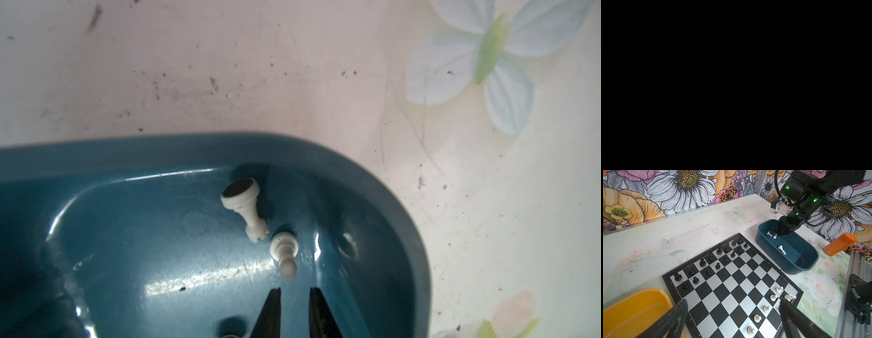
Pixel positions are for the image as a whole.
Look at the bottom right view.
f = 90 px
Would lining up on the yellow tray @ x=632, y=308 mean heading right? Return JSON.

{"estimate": false}

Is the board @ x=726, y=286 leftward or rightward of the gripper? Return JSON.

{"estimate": "left"}

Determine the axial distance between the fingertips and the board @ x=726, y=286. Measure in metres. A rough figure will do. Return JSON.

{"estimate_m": 0.15}

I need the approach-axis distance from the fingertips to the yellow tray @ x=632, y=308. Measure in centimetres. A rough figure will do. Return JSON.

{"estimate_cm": 7}

